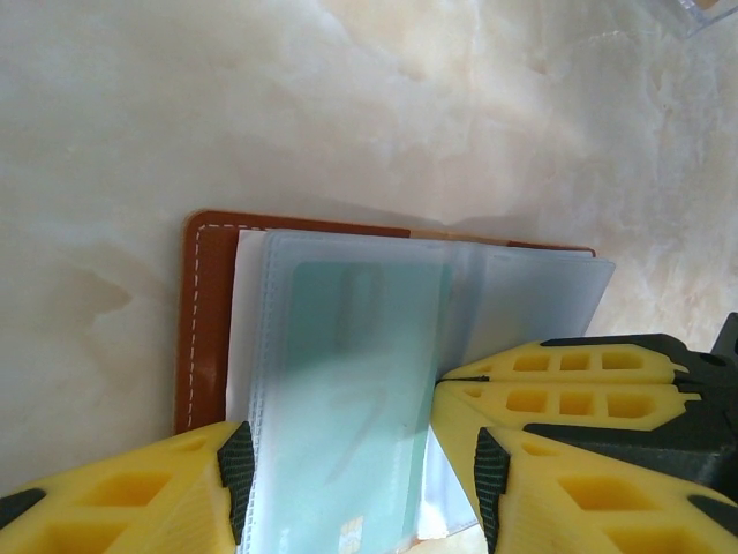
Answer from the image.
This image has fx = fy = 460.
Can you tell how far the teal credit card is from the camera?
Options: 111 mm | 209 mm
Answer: 111 mm
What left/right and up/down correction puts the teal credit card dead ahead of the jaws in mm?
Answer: 4 mm to the left; 1 mm up
